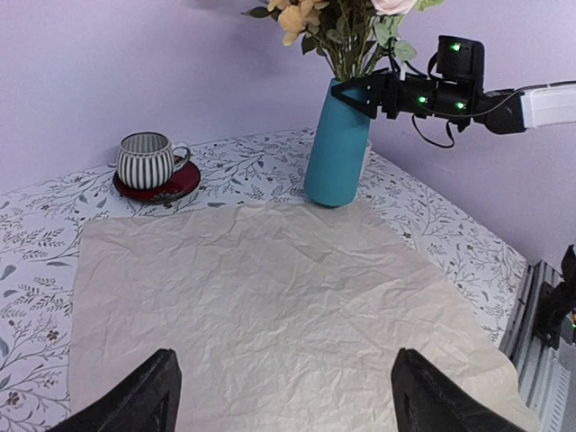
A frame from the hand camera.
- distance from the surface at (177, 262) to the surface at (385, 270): 0.306m
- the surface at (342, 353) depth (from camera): 0.323m
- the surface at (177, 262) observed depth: 0.389m
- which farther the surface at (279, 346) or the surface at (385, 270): the surface at (385, 270)
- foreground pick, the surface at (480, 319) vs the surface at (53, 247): the surface at (53, 247)
